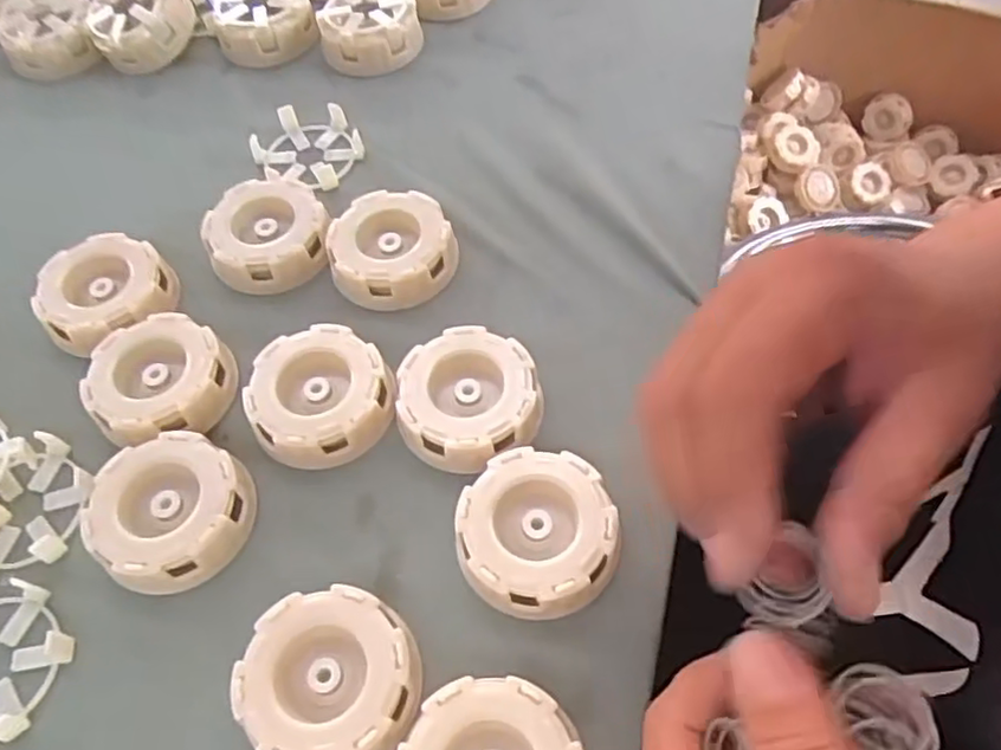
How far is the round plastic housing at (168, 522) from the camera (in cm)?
29.8
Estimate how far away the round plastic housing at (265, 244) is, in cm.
37.4
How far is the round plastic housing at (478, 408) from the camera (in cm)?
32.2
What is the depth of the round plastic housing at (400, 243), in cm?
36.6
